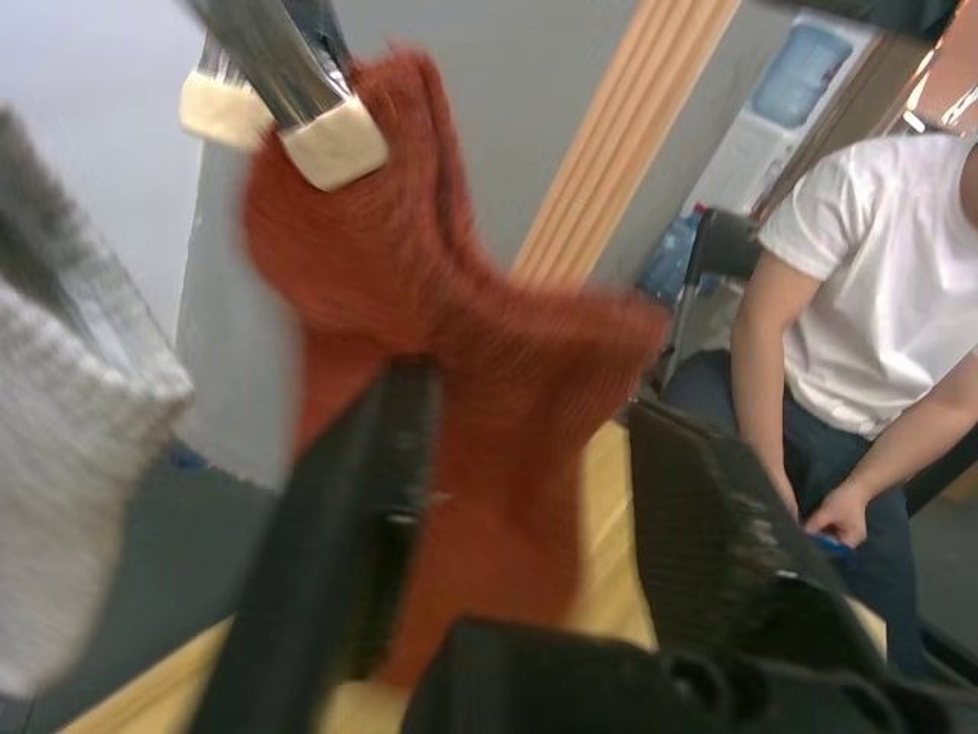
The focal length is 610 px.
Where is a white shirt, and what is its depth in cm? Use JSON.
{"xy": [874, 222], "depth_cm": 83.2}
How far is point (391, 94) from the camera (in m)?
0.09
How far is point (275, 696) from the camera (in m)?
0.04
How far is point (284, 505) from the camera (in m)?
0.06
